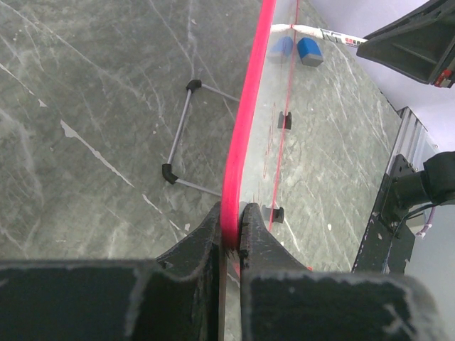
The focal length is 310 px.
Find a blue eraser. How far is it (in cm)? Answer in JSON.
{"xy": [309, 52], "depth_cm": 58.0}
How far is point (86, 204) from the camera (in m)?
0.298
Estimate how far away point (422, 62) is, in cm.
30.4
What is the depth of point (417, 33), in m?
0.289
